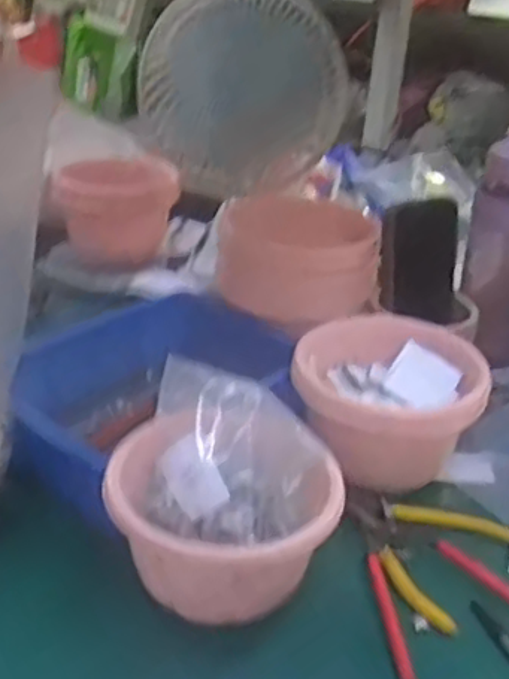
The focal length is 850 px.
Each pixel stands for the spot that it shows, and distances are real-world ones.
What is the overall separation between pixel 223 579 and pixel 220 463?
0.08 meters

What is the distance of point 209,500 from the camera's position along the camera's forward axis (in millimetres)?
569

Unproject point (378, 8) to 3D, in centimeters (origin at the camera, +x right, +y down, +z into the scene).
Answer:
(16.9, -45.3, 114.7)

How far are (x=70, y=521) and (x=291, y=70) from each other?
54.2 cm

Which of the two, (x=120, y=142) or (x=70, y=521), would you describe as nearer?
(x=70, y=521)

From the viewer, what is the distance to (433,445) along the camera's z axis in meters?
0.69

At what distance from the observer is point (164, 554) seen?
20.39 inches

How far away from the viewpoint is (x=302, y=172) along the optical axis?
97.9 cm

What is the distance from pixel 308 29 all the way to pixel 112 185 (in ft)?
0.95

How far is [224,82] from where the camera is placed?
0.91 metres

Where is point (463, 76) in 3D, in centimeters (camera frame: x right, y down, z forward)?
(67.6, -85.0, 272.2)

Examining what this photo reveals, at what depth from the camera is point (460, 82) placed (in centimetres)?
272.1

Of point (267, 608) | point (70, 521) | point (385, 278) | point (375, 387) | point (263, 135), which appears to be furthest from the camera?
point (263, 135)

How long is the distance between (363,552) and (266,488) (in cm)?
9.6

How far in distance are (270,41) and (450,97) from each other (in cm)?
202.9

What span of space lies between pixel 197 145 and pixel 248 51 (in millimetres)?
131

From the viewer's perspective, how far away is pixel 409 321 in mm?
738

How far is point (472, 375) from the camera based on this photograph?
2.305 ft

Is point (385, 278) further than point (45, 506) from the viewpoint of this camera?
Yes

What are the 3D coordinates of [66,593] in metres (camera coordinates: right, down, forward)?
(-0.128, 0.172, 0.577)

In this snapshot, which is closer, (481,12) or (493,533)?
(493,533)

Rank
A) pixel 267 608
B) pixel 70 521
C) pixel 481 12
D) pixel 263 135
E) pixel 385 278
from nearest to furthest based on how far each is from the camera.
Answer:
pixel 267 608
pixel 70 521
pixel 385 278
pixel 263 135
pixel 481 12

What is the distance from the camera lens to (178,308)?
2.683 feet
